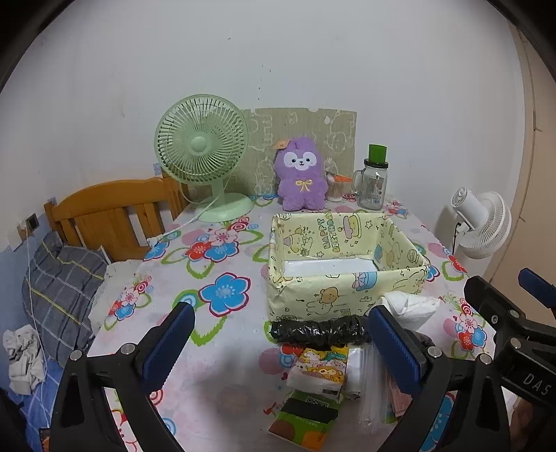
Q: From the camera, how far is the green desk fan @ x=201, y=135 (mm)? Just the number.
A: 385
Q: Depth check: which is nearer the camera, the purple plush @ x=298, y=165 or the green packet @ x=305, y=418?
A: green packet
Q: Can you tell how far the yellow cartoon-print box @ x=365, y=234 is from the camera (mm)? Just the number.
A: 351
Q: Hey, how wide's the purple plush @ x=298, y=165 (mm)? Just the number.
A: 126
